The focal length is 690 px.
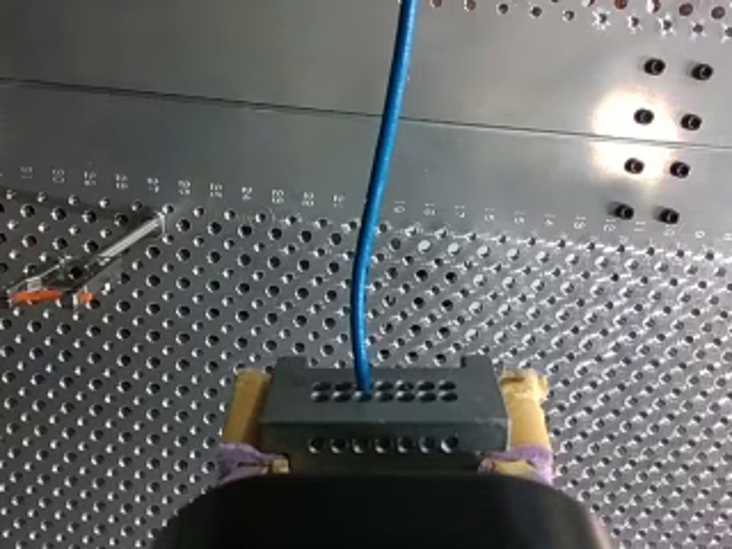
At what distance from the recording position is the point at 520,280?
465 millimetres

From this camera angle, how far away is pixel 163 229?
456 mm

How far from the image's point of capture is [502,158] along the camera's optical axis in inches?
17.42

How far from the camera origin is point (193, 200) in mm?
451

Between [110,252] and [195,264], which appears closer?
[110,252]

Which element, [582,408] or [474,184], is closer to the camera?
[474,184]

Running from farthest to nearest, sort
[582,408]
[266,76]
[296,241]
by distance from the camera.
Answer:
[582,408], [296,241], [266,76]

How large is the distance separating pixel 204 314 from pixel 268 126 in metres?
0.14

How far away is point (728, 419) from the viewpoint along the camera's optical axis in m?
0.49

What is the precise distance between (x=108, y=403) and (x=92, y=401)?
1.1 centimetres

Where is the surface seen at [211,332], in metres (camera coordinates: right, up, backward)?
(-0.107, -0.040, -0.477)

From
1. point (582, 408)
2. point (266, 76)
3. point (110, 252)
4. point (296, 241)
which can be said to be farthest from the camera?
point (582, 408)

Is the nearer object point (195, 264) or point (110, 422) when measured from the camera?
point (195, 264)

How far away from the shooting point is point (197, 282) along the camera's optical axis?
0.47m

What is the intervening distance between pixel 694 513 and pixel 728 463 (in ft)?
0.16

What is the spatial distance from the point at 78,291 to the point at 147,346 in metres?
0.18

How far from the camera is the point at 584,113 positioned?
0.43 metres

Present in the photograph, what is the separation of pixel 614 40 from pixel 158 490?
0.44 metres

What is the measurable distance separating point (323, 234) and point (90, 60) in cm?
17.6

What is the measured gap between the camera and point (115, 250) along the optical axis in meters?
0.39

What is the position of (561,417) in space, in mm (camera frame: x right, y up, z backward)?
(142, -104, -494)

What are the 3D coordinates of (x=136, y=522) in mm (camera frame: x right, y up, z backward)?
(-173, -187, -520)

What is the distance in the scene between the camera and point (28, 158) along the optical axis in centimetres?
44.5
